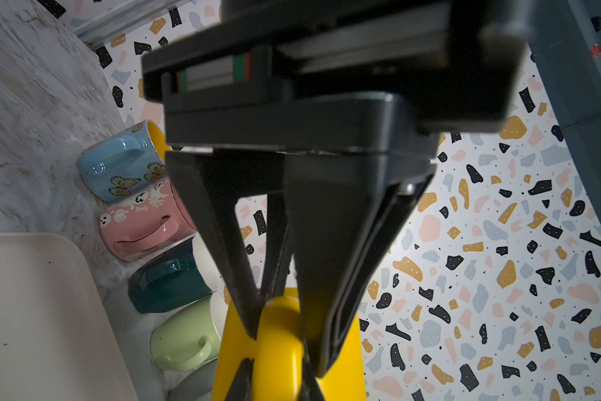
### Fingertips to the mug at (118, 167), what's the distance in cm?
I'd put it at 36.9 centimetres.

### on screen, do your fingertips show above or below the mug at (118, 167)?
The fingertips appear below the mug at (118, 167) in the picture.

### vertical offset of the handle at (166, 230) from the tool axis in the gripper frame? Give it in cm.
The gripper should go 6.5 centimetres down.

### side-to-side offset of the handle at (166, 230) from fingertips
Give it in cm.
From here, 13.2 centimetres to the left.

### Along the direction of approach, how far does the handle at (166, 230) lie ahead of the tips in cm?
22.6 centimetres or so.

